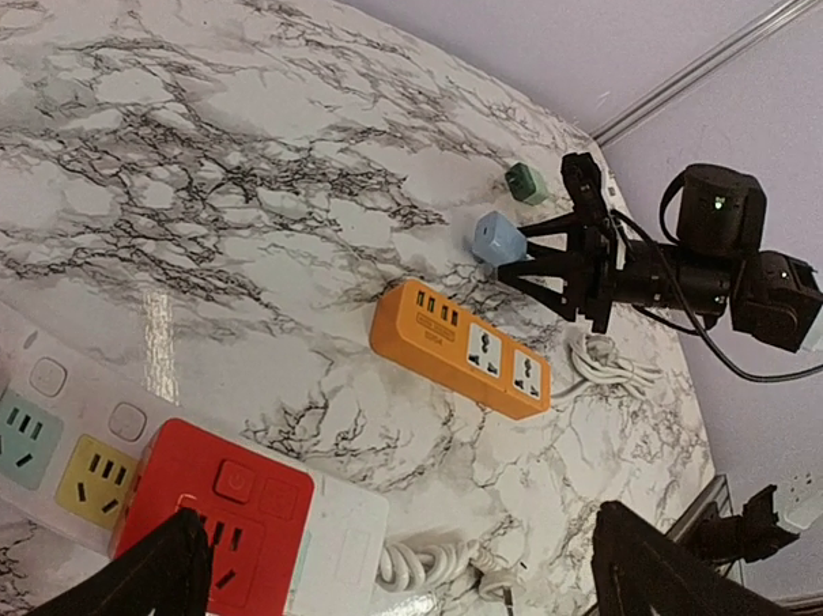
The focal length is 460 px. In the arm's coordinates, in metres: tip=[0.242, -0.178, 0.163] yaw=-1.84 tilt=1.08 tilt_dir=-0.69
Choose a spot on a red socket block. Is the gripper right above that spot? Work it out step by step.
Red socket block: pixel (211, 507)
Going straight down, the gripper lands at: (282, 532)
Error right in the image ≈ -0.025 m
Error up in the image ≈ 0.005 m
Image right, in the arm's axes = (cos(yaw), sin(yaw)) = (cos(-1.84), sin(-1.84)) = (-0.266, -0.964)
Image up, in the arm's axes = (-sin(yaw), cos(yaw)) = (0.964, -0.266)
Move = error right * image right + error up * image up = -0.025 * (-0.266, -0.964) + 0.005 * (0.964, -0.266) = (0.011, 0.023) m
Goal = tip + move = (0.242, -0.178) + (0.011, 0.023) = (0.253, -0.155) m
Distance to move = sqrt(0.011^2 + 0.023^2) = 0.025 m
Lined up (within 0.02 m)? 0.025 >= 0.02, so no
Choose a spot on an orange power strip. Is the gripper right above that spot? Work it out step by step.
Orange power strip: pixel (459, 348)
Going straight down, the gripper lands at: (282, 532)
Error right in the image ≈ 0.145 m
Error up in the image ≈ 0.124 m
Image right, in the arm's axes = (cos(yaw), sin(yaw)) = (cos(-1.84), sin(-1.84)) = (-0.266, -0.964)
Image up, in the arm's axes = (-sin(yaw), cos(yaw)) = (0.964, -0.266)
Move = error right * image right + error up * image up = 0.145 * (-0.266, -0.964) + 0.124 * (0.964, -0.266) = (0.081, -0.173) m
Goal = tip + move = (0.242, -0.178) + (0.081, -0.173) = (0.323, -0.351) m
Distance to move = sqrt(0.081^2 + (-0.173)^2) = 0.191 m
Lined up (within 0.02 m)? 0.191 >= 0.02, so no
